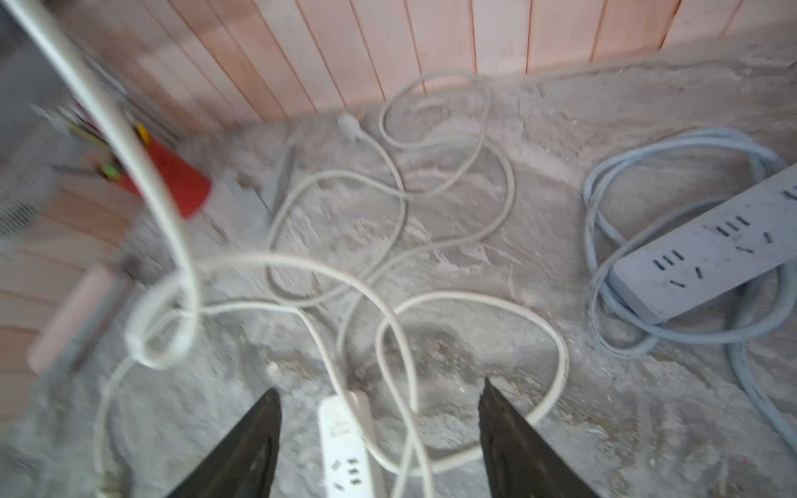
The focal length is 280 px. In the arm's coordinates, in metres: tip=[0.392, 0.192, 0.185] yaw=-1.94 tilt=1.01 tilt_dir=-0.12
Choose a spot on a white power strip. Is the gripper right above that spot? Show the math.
White power strip: at (353, 472)
Going straight down, the gripper lands at: (459, 408)
Gap right in the picture ~ -0.088 m
Gap up in the picture ~ -0.045 m
Picture right, in the arm's axes = (cos(yaw), sin(yaw)) = (cos(-1.94), sin(-1.94)) = (-0.361, -0.933)
Picture up, in the arm's axes = (-sin(yaw), cos(yaw)) = (0.933, -0.361)
Move = gap right * picture right + gap up * picture up = -0.088 * (-0.361, -0.933) + (-0.045) * (0.933, -0.361) = (-0.010, 0.098) m
New position = tip + move = (0.392, 0.192) + (-0.010, 0.098) = (0.382, 0.290) m
Distance to move = sqrt((-0.010)**2 + 0.098**2) = 0.099 m
Lined up (within 0.02 m)? 0.099 >= 0.02, so no
